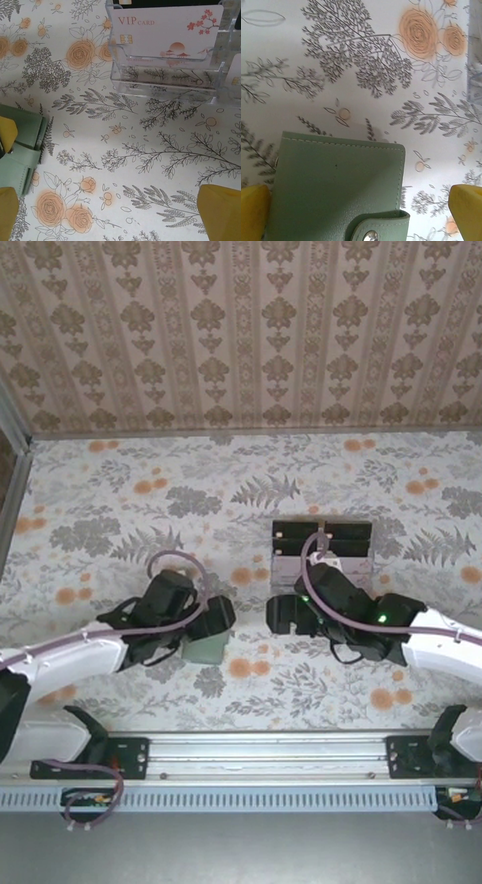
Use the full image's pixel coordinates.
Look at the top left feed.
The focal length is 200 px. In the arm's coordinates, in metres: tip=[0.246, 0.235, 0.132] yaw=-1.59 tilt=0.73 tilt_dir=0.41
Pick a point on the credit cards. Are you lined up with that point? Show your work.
Credit cards: at (164, 27)
Going straight down, the gripper lands at: (146, 177)
Gap right in the image ~ 0.032 m
Gap up in the image ~ 0.123 m
Image right, in the arm's axes = (cos(yaw), sin(yaw)) = (cos(-1.59), sin(-1.59)) = (-0.019, -1.000)
Image up, in the arm's axes = (-sin(yaw), cos(yaw)) = (1.000, -0.019)
Move = gap right * image right + gap up * image up = 0.032 * (-0.019, -1.000) + 0.123 * (1.000, -0.019) = (0.122, -0.034) m
New position = tip + move = (0.246, 0.235) + (0.122, -0.034) = (0.368, 0.201) m
Distance to move = sqrt(0.122**2 + (-0.034)**2) = 0.127 m
Lined up (within 0.02 m)? 0.127 >= 0.02, so no
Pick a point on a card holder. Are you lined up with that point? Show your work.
Card holder: at (19, 151)
Going straight down, the gripper lands at: (146, 177)
Gap right in the image ~ -0.143 m
Gap up in the image ~ 0.029 m
Image right, in the arm's axes = (cos(yaw), sin(yaw)) = (cos(-1.59), sin(-1.59)) = (-0.019, -1.000)
Image up, in the arm's axes = (-sin(yaw), cos(yaw)) = (1.000, -0.019)
Move = gap right * image right + gap up * image up = -0.143 * (-0.019, -1.000) + 0.029 * (1.000, -0.019) = (0.032, 0.142) m
New position = tip + move = (0.246, 0.235) + (0.032, 0.142) = (0.278, 0.377) m
Distance to move = sqrt(0.032**2 + 0.142**2) = 0.146 m
Lined up (within 0.02 m)? 0.146 >= 0.02, so no
